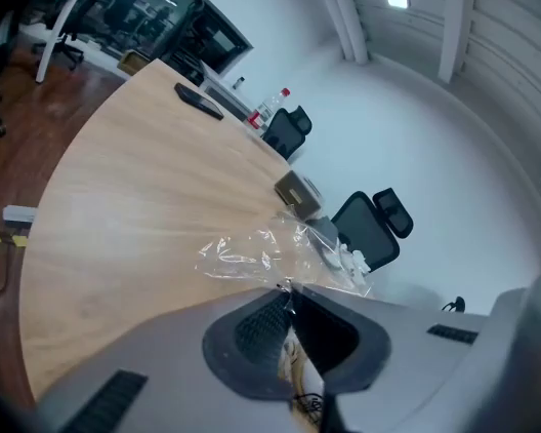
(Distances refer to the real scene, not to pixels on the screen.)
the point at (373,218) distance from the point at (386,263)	13.1 inches
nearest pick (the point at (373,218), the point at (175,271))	the point at (175,271)
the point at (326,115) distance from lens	64.4 inches
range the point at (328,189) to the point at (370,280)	39.2 inches
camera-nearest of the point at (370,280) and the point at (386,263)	the point at (386,263)
